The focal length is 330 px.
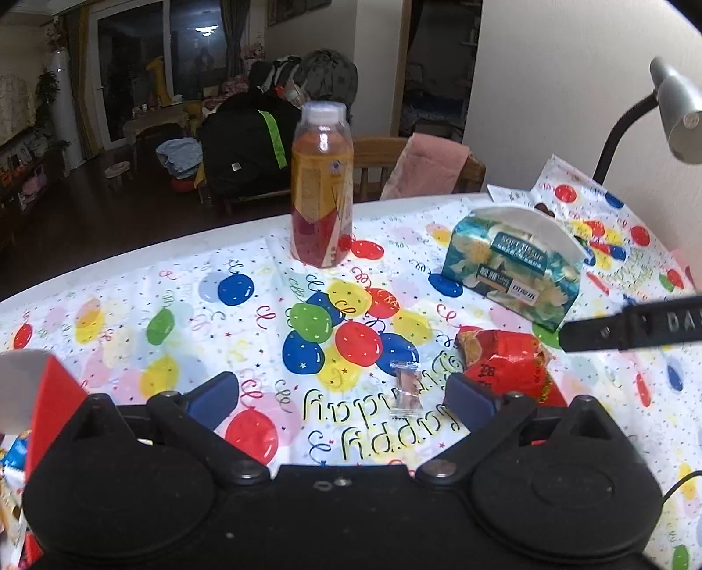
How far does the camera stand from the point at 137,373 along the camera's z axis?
0.850ft

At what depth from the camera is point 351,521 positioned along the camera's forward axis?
0.046 metres

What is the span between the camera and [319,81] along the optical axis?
1577 mm

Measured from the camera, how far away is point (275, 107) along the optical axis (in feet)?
5.014

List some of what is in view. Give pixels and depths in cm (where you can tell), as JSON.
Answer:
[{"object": "juice bottle", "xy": [323, 184], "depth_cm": 31.5}, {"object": "grey desk lamp", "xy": [671, 110]}, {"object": "tissue box", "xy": [511, 268], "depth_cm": 31.4}, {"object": "small clear-wrapped candy", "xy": [406, 386]}, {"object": "red-edged snack box", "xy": [40, 395]}]

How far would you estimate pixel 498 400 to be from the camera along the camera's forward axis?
0.097 m

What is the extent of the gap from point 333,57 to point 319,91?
0.262 metres

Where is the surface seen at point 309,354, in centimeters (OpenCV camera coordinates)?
(-3.1, 5.0, 29.0)

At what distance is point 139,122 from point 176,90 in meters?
1.313

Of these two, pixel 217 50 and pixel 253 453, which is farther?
pixel 217 50

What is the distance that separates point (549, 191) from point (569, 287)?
37.7 cm

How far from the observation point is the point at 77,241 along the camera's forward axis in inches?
66.83

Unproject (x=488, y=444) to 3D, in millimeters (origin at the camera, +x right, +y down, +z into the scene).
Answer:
(34, 34, 67)

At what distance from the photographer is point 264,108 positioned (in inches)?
60.24

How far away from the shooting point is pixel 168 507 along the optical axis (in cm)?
4.4

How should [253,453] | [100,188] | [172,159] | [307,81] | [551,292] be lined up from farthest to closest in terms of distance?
[100,188]
[172,159]
[307,81]
[551,292]
[253,453]

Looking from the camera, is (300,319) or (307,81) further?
(307,81)

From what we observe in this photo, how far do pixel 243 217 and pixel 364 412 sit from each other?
175.0cm
